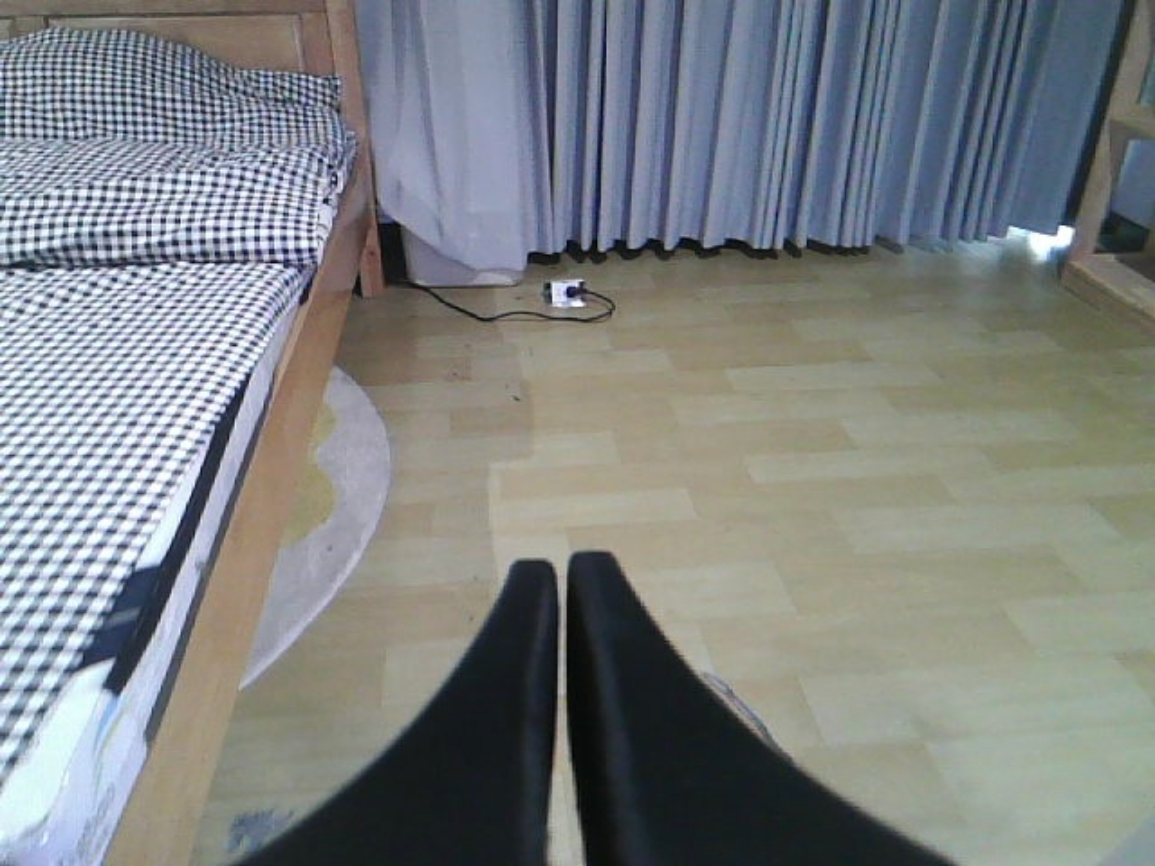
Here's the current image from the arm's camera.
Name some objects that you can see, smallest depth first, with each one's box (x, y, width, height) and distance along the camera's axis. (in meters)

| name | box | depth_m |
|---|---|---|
| wooden bed | [0, 0, 384, 866] | 0.752 |
| checkered bedsheet | [0, 263, 303, 518] | 1.082 |
| round beige rug | [242, 368, 148, 319] | 1.744 |
| white power strip | [543, 280, 44, 29] | 2.371 |
| grey curtain | [359, 0, 762, 272] | 2.408 |

